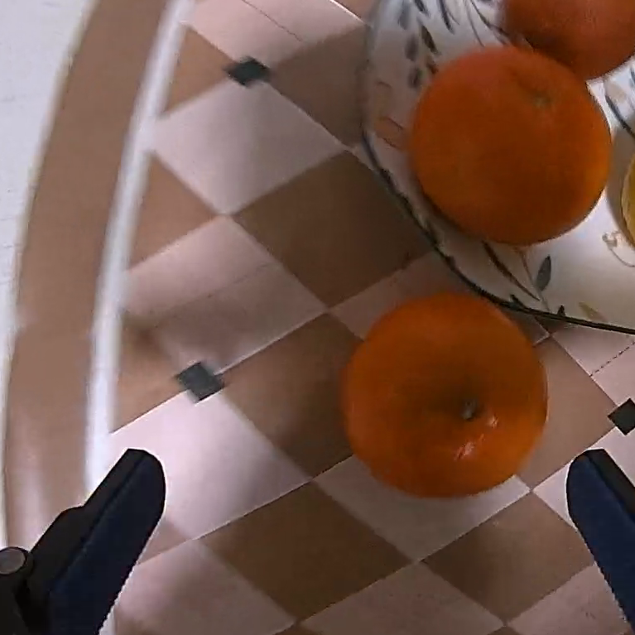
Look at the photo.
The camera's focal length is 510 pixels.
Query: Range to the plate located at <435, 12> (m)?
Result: 0.170 meters
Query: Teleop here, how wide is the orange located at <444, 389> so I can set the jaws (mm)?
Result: 60 millimeters
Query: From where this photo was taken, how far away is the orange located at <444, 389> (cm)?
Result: 13.0 centimeters
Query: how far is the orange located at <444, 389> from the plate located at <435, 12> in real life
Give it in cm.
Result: 14.1 centimeters
